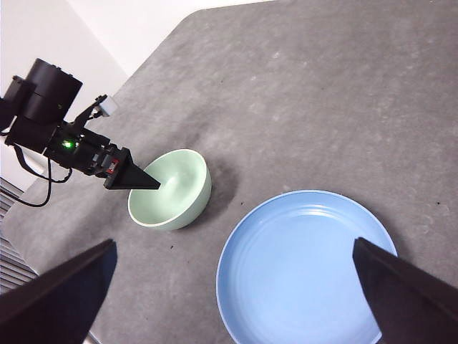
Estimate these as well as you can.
### Distance the end effector must still advance to draw level with the green bowl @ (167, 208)? [millimetres]
364 millimeters or so.

### Distance the end effector must still advance to draw level with the blue plate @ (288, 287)? [millimetres]
189 millimeters or so.

### What lateral and vertical jog brings the TCP onto the line toward the blue plate? [millimetres]
Move 60 millimeters right and 182 millimeters down.

### The green bowl right of the gripper? Return a boolean.
False

